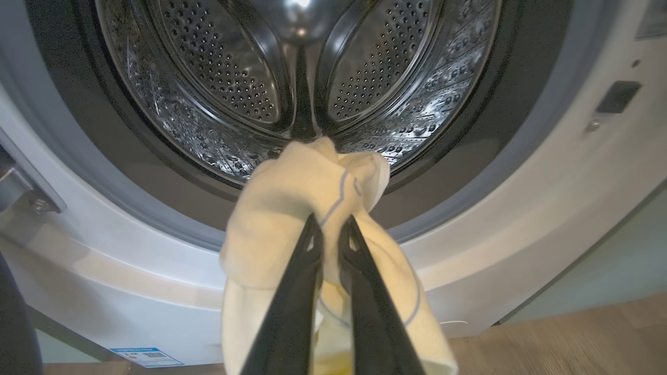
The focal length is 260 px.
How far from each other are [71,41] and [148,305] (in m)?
0.242

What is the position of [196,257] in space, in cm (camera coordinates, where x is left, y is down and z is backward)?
(12.6, 6.9, -23.5)

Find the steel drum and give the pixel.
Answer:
(224, 68)

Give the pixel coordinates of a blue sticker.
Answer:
(146,357)

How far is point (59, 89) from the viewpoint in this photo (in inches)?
4.98

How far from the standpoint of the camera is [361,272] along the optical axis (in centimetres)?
7.6

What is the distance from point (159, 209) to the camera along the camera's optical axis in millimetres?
192

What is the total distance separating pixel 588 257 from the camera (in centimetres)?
29.4

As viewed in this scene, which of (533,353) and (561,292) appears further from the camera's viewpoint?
(533,353)

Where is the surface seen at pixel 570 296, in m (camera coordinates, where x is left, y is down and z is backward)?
(-0.381, 0.182, -0.393)

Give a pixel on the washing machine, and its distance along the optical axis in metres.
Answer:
(521,208), 0.233 metres

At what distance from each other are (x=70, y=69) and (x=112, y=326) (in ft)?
0.975

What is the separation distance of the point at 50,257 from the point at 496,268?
16.28 inches

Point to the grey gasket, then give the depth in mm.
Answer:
[130, 203], 183 mm

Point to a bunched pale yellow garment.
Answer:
(292, 208)

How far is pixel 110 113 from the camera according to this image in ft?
0.539

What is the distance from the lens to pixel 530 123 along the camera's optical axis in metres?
0.169

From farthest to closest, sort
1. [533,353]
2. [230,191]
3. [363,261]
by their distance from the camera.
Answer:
[533,353]
[230,191]
[363,261]

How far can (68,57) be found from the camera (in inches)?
5.05

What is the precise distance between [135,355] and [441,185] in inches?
19.49

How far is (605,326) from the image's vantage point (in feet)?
1.701

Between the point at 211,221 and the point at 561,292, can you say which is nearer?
the point at 211,221
